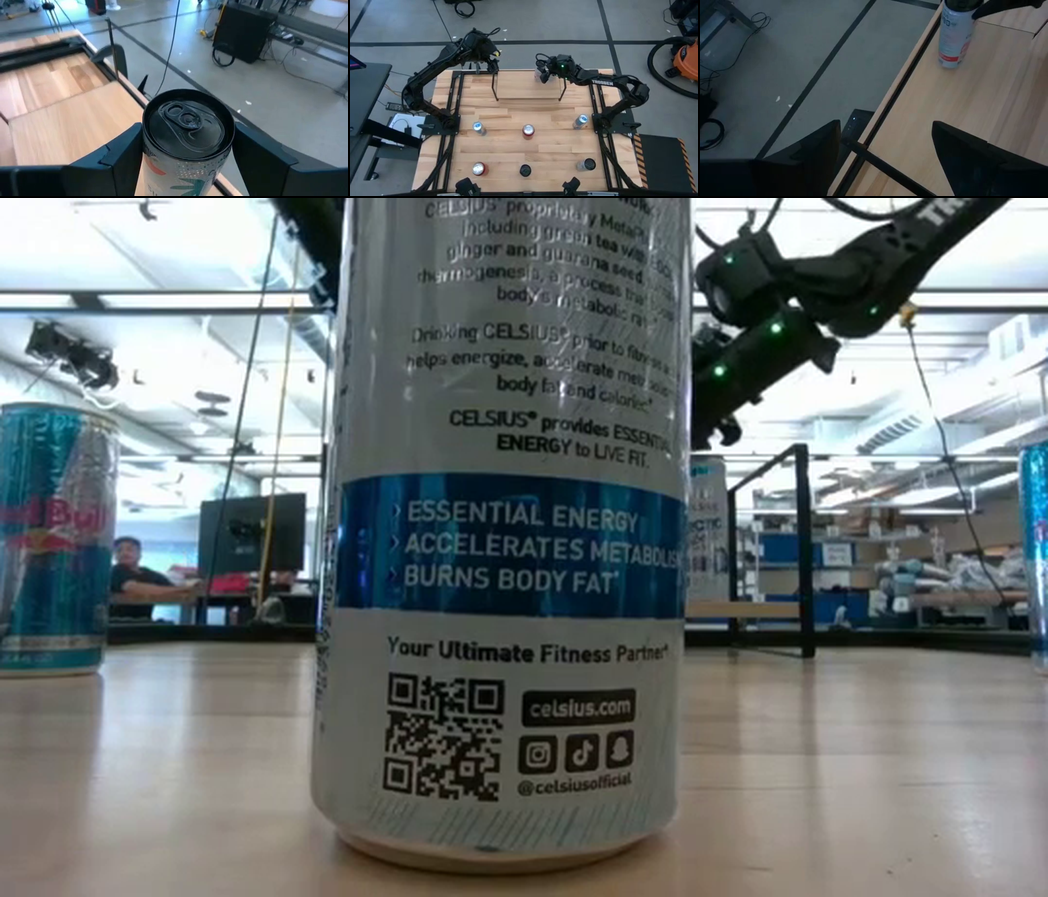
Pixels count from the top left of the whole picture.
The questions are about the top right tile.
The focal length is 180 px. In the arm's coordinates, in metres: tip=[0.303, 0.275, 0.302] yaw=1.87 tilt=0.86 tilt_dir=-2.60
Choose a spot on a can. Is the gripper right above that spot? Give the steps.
Can: at (954, 32)
Spot straight below the gripper: (919, 171)
Error right in the picture ≈ 0.088 m
Error up in the picture ≈ 0.194 m
Picture right, in the arm's axes = (cos(yaw), sin(yaw)) = (cos(1.87), sin(1.87)) = (-0.295, 0.956)
Picture up, in the arm's axes = (-sin(yaw), cos(yaw)) = (-0.956, -0.295)
Move = error right * picture right + error up * picture up = 0.088 * (-0.295, 0.956) + 0.194 * (-0.956, -0.295) = (-0.211, 0.027) m
New position = tip + move = (0.303, 0.275) + (-0.211, 0.027) = (0.092, 0.302) m
Length of the move = sqrt((-0.211)^2 + 0.027^2) = 0.213 m
Lined up (within 0.02 m)? 0.213 >= 0.02, so no
